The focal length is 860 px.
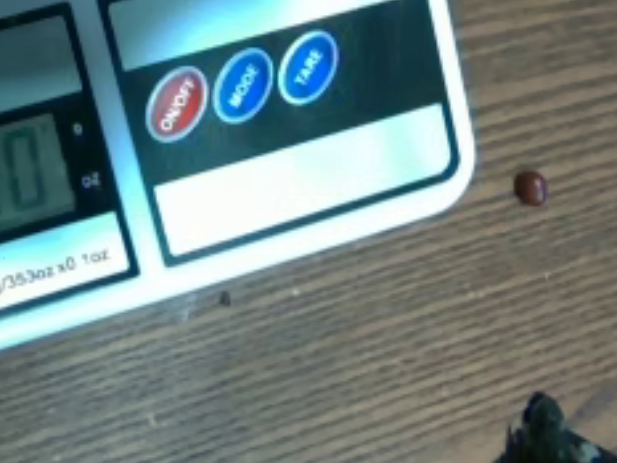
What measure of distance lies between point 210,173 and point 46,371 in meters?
0.06

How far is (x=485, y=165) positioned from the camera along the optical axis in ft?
0.71

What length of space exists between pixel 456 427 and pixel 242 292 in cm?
6.0

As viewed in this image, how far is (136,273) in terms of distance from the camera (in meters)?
0.17

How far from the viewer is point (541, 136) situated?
221 mm

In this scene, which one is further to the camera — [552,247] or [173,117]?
[552,247]

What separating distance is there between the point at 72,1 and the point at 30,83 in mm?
18

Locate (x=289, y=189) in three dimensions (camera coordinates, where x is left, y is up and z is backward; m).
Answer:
(0.005, 0.009, -0.181)

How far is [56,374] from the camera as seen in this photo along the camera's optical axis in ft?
0.59

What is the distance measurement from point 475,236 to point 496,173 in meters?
0.02

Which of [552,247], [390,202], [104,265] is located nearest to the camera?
[104,265]

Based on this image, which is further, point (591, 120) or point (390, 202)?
point (591, 120)

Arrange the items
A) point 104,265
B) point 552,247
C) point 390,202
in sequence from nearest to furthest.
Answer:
point 104,265, point 390,202, point 552,247

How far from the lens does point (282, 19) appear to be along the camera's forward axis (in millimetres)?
175

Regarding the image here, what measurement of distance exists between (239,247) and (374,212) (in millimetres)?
30

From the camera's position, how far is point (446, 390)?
214mm

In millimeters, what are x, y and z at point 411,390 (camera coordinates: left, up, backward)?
(-22, -36, -211)

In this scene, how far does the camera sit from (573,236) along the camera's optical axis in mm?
225

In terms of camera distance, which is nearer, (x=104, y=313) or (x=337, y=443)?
(x=104, y=313)

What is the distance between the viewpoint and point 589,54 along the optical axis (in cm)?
22.5

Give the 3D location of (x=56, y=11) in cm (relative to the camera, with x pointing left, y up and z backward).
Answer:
(4.8, 4.2, -15.7)

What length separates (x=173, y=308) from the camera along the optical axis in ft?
0.62

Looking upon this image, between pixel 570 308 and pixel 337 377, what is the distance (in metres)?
0.06
